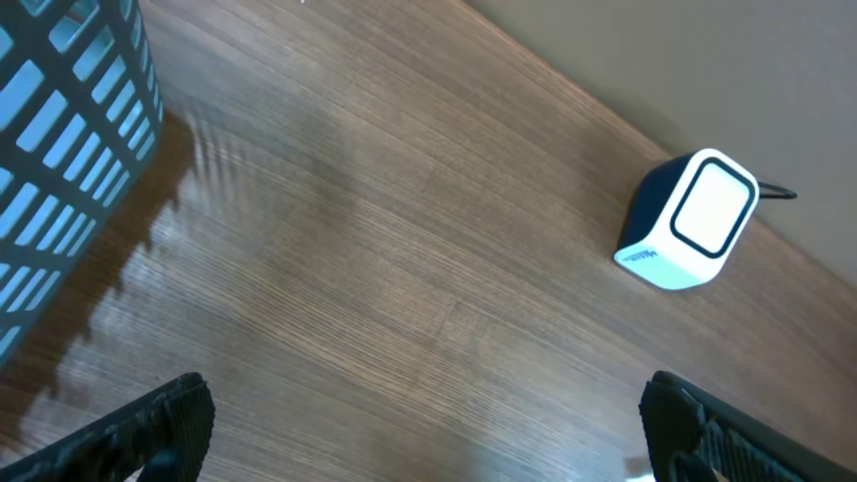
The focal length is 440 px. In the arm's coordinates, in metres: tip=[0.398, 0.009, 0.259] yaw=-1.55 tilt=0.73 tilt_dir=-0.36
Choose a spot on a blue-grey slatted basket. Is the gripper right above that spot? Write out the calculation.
Blue-grey slatted basket: at (82, 106)
Going straight down, the gripper lands at: (320, 349)
Offset right in the picture ≈ -0.129 m
Offset up in the picture ≈ 0.117 m
Picture right, in the arm's axes = (cos(yaw), sin(yaw)) = (cos(-1.55), sin(-1.55)) = (0.021, -1.000)
Picture up, in the arm's axes = (-sin(yaw), cos(yaw)) = (1.000, 0.021)
Move = offset right × picture right + offset up × picture up = -0.129 × (0.021, -1.000) + 0.117 × (1.000, 0.021) = (0.114, 0.131) m
Target = tip + move = (0.398, 0.009) + (0.114, 0.131) = (0.512, 0.140) m
Length of the move = √(0.114² + 0.131²) = 0.174 m
Lined up (within 0.02 m)? 0.174 ≥ 0.02, so no
